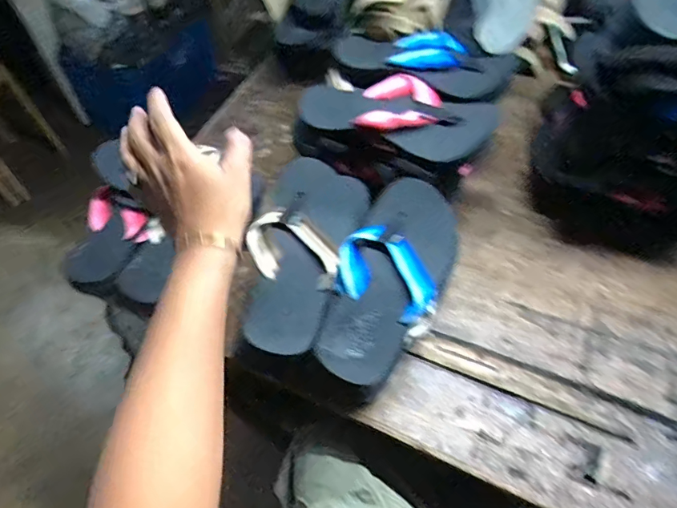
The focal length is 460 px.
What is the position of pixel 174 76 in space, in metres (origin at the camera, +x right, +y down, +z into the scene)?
(-0.671, -0.723, 1.832)

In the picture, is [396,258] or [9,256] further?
[9,256]

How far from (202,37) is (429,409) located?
181.8 centimetres

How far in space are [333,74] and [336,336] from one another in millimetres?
389

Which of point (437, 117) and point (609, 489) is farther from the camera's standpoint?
point (437, 117)

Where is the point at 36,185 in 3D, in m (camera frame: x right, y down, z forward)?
(-1.104, -0.250, 1.600)

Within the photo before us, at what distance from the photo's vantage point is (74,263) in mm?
575

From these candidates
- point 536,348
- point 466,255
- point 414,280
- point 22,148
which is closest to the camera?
point 414,280

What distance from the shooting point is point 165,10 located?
1.701 metres

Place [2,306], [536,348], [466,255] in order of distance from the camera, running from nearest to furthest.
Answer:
[536,348]
[466,255]
[2,306]

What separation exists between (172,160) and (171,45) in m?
1.655

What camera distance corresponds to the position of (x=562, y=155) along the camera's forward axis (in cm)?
65.0

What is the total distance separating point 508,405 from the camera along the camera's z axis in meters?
0.520

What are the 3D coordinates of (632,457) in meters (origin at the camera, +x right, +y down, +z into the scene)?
(0.296, 0.206, 0.495)

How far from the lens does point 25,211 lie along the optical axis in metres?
1.586

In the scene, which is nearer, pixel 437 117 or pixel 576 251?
pixel 437 117

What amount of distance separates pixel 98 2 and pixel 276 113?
1212 mm

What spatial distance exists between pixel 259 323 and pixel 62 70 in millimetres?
1709

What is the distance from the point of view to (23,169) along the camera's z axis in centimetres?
155.9

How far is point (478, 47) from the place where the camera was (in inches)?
31.47

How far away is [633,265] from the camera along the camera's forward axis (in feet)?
2.026

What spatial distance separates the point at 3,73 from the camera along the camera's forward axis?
143.6cm

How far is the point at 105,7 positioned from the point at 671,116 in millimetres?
1736
